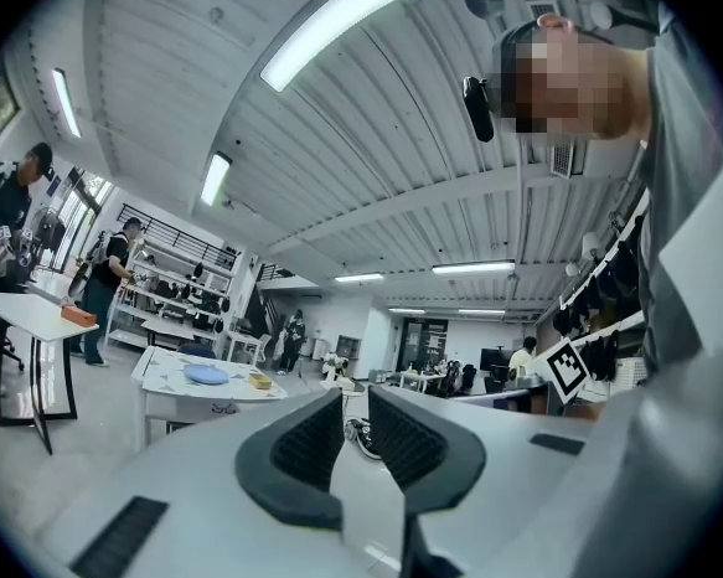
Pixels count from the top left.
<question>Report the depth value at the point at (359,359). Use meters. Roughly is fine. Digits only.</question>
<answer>5.17</answer>
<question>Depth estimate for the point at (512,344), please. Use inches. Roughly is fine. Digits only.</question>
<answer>190</answer>
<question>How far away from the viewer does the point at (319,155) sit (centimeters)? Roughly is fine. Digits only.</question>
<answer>173</answer>
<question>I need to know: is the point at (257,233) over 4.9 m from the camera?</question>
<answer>Nope.</answer>
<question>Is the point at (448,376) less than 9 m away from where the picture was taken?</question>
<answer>Yep.</answer>
